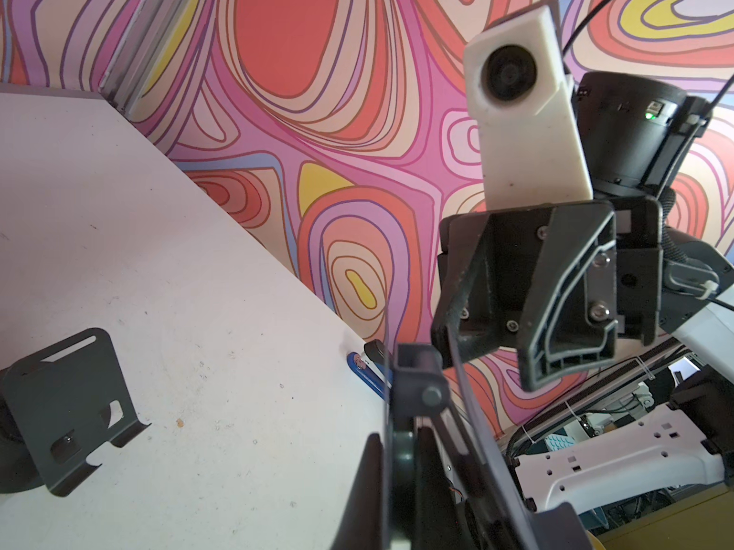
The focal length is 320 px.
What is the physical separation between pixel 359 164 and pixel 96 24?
40.5 cm

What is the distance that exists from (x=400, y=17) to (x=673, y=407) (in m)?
0.59

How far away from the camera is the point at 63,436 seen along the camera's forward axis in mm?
215

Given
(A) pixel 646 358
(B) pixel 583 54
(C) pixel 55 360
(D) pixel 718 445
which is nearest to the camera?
(C) pixel 55 360

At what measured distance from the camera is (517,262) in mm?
161

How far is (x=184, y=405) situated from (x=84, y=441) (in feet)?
0.31

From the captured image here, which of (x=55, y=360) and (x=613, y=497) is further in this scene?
(x=613, y=497)

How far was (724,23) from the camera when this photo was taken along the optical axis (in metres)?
0.41

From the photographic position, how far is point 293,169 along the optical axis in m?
0.58

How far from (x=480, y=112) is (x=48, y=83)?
617 millimetres

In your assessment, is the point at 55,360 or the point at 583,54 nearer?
the point at 55,360

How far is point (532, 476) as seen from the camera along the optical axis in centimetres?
37.0

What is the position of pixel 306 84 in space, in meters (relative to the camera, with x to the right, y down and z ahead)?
(-0.097, -0.290, 0.524)

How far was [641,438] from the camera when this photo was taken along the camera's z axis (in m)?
0.34

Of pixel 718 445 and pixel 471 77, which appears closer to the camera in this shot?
pixel 471 77

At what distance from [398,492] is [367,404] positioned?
460mm

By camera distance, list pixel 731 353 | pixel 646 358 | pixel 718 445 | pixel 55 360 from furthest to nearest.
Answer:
pixel 646 358 → pixel 718 445 → pixel 731 353 → pixel 55 360

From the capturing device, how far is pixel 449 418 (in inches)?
3.56

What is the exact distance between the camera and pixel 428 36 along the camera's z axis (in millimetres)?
473

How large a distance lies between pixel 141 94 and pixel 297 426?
1.912 feet

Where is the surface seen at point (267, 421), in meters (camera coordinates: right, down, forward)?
(-0.111, 0.156, 0.372)

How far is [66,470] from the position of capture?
0.22 m

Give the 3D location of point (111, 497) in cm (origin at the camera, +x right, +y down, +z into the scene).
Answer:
(-18.6, 15.2, 24.5)
